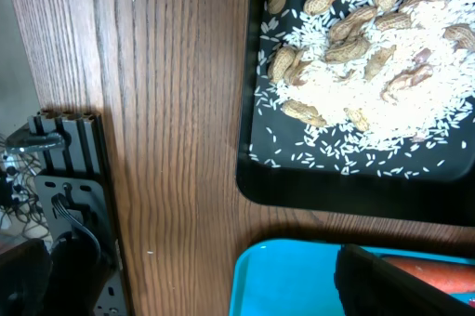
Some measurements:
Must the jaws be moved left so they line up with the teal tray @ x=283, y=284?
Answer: No.
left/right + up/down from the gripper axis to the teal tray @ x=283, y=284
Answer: Right: 9.7 cm, down: 20.0 cm.
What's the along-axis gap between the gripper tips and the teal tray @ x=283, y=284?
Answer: 15.5 cm.
